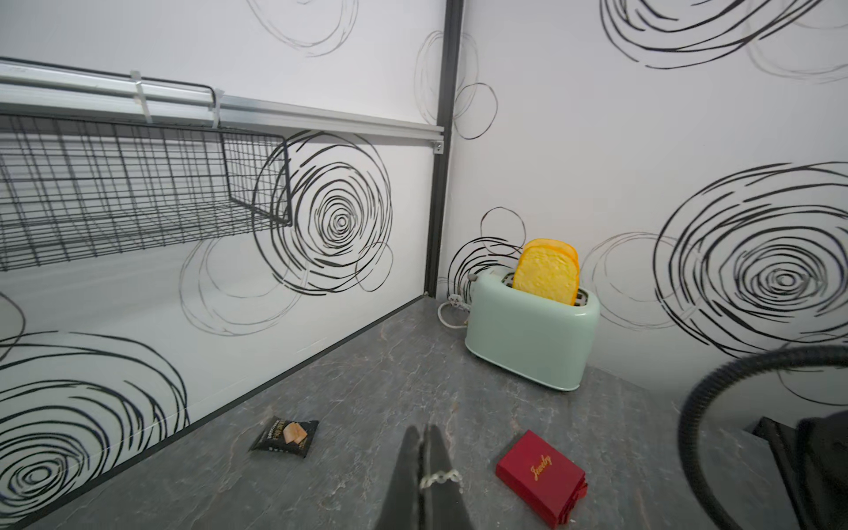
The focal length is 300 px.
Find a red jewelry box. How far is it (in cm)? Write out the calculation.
Pixel: (546, 479)
Opposite edges: (524, 500), (564, 456)
Apparent span = sqrt((564 - 524)**2 + (500 - 456)**2) = 59 px
True span ~ 8.2 cm
Depth = focal length * true span / apparent span = 300 * 8.2 / 59 = 41.7 cm
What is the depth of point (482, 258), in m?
0.795
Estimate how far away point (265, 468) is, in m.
0.395
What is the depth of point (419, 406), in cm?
50.4
